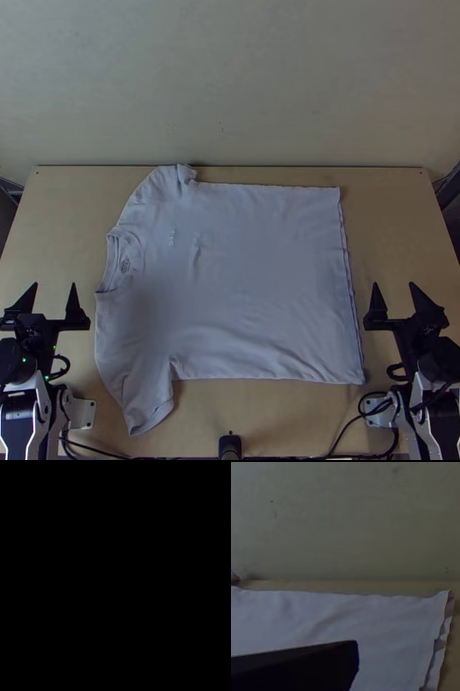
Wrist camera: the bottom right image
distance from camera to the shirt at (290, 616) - 19.3 in
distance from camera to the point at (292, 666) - 3.1 in
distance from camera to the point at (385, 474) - 21.5 in
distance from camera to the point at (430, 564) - 22.2 in
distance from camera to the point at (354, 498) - 22.8 in
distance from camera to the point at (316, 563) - 25.4 in
